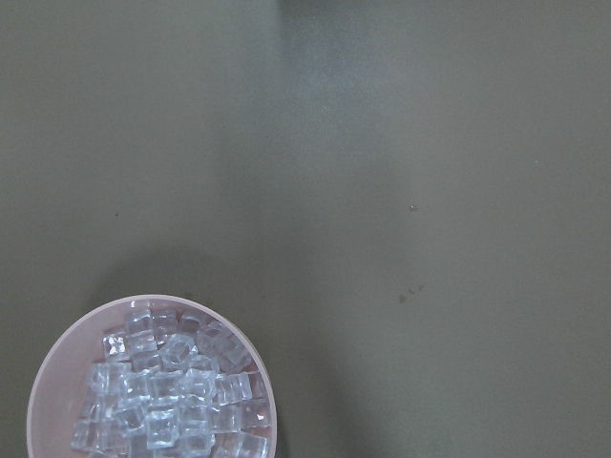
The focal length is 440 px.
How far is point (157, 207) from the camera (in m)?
0.457
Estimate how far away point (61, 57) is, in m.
0.489
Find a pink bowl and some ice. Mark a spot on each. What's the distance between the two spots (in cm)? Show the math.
Pink bowl: pixel (58, 390), depth ≈ 36.8 cm
Ice: pixel (162, 422), depth ≈ 35.2 cm
Offset across the image ≈ 9.4 cm
Depth offset = 36.8 - 35.2 = 1.6 cm
Total distance = √(offset across the image² + depth offset²) = √(9.4² + 1.6²) = 9.5 cm
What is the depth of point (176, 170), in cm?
46.0
